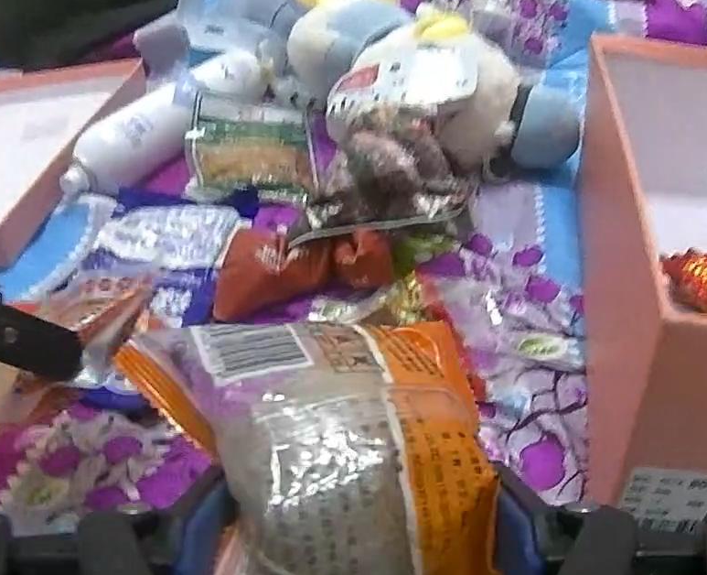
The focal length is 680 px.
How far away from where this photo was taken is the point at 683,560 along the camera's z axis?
81mm

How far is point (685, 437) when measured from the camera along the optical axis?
18.9 centimetres

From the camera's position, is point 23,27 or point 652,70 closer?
point 652,70

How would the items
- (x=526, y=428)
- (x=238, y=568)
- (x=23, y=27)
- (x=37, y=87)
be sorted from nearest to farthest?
(x=238, y=568), (x=526, y=428), (x=37, y=87), (x=23, y=27)

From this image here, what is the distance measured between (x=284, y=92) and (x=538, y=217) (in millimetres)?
286

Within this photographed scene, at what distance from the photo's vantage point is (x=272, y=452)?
0.12 meters

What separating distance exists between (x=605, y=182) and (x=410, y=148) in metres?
0.11

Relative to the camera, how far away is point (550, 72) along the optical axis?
0.61 metres

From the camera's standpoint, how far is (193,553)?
96 mm

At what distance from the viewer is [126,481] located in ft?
0.92

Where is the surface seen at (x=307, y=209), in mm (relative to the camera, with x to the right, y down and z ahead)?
(-25, -44, 377)

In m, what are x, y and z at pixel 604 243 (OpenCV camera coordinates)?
(0.119, -0.022, 0.309)

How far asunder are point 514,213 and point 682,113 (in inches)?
5.99

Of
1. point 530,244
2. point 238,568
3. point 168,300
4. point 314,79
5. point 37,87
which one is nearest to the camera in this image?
point 238,568

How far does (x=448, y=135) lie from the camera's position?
0.46m

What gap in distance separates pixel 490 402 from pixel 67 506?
19.5 cm

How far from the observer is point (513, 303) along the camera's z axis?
1.235 ft

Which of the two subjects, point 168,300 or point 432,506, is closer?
point 432,506

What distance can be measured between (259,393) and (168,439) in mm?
194

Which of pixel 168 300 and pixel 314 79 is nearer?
pixel 168 300

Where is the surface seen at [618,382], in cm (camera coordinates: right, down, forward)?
(9.4, 3.3, 22.6)

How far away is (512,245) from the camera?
43.3 centimetres

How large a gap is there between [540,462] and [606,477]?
55 millimetres
